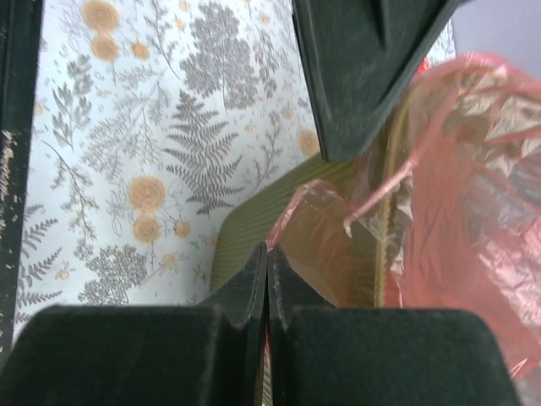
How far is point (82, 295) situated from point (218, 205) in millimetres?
175

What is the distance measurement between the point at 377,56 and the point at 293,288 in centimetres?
7.2

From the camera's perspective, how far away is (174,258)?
0.380 meters

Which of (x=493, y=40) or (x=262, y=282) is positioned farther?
(x=493, y=40)

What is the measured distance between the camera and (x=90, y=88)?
36.8cm

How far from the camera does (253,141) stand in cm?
44.6

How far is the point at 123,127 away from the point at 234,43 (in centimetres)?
19.5

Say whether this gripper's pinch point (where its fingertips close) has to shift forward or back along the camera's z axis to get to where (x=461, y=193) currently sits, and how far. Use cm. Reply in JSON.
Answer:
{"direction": "forward", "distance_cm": 5.3}

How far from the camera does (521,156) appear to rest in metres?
0.199

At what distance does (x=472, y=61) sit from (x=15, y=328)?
417 mm

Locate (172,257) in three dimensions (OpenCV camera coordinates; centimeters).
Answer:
(-11.2, 5.8, 37.9)

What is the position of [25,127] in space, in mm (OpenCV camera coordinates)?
(-254, -82, 341)

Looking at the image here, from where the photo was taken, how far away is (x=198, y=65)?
0.428m

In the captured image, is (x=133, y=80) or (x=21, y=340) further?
(x=133, y=80)

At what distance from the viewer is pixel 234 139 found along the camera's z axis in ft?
1.425

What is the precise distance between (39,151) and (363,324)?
0.398m

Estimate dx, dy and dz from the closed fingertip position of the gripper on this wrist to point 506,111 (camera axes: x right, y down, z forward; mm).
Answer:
(136, -74, 38)

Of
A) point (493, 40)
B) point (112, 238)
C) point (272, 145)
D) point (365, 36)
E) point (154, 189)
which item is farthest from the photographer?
point (493, 40)

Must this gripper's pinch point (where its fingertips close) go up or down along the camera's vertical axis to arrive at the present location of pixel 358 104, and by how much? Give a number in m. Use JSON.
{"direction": "up", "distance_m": 0.050}

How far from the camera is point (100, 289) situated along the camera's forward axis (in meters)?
0.343

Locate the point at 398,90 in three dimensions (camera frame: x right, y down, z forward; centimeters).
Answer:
(3.8, -3.5, 9.9)

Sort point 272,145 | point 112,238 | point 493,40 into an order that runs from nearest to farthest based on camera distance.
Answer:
point 112,238 < point 272,145 < point 493,40

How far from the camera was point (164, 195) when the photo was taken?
386 millimetres

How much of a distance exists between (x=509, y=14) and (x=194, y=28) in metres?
0.571

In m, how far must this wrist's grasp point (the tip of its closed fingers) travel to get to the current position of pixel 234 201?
0.277

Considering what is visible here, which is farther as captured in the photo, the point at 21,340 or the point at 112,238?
the point at 112,238

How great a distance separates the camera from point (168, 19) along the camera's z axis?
16.53 inches
